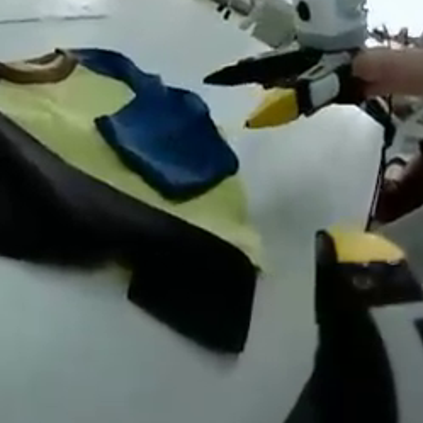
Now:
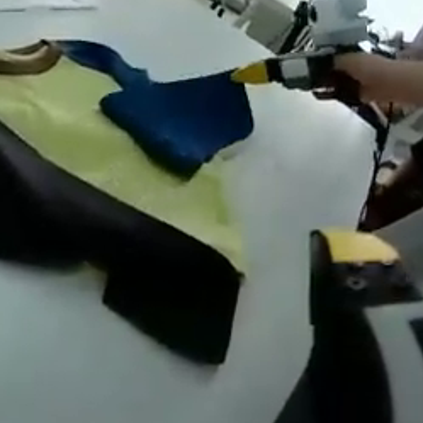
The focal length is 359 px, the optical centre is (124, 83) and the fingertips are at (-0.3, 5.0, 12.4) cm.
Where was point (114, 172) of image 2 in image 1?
[135, 175]
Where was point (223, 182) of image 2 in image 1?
[239, 182]
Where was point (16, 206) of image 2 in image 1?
[42, 210]
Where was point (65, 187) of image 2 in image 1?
[89, 191]
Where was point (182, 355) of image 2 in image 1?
[204, 345]
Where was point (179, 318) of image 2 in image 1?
[200, 311]
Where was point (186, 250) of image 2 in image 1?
[206, 247]
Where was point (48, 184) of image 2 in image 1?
[72, 188]
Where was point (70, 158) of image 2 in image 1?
[92, 163]
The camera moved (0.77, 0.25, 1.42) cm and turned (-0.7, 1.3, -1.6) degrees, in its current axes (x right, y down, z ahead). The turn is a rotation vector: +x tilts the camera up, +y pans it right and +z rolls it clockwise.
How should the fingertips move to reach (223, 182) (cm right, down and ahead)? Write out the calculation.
Match in image 1: (239, 182)
Lens distortion: too large to triangulate
Depth by eye ≈ 34.0 cm
Right of the camera ≈ 9.9 cm
Down from the camera ≈ 10.0 cm
From the fingertips = (right, down, depth) − fingertips = (9.9, 10.0, 34.0) − (-0.3, 5.0, 12.4) = (10.2, 5.0, 21.6) cm
Is that point where the fingertips would close? no
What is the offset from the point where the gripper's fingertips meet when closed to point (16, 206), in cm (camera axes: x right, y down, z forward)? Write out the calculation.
Match in image 1: (42, 210)
Lens distortion: too large to triangulate
Depth by eye ≈ 22.9 cm
Right of the camera ≈ -7.5 cm
Down from the camera ≈ 8.5 cm
From the fingertips = (right, down, depth) − fingertips = (-7.5, 8.5, 22.9) − (-0.3, 5.0, 12.4) = (-7.2, 3.5, 10.5) cm
Is that point where the fingertips would close? no
